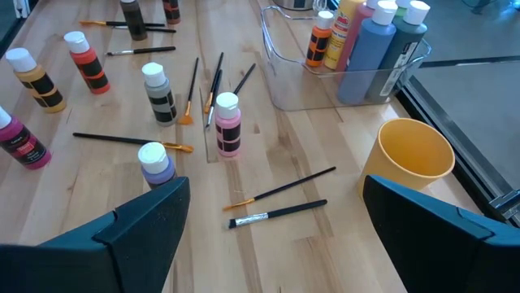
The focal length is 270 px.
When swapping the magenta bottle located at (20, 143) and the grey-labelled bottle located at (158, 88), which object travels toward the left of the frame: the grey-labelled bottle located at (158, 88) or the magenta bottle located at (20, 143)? the grey-labelled bottle
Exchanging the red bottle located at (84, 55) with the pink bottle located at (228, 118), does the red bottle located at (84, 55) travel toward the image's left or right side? right
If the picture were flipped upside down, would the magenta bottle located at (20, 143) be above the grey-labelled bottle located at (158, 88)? yes
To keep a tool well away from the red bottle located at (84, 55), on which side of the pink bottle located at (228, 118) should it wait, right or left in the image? right
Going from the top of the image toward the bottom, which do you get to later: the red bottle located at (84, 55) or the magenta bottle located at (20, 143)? the magenta bottle
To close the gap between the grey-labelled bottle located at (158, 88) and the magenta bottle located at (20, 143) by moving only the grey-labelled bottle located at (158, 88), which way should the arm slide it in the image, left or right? left
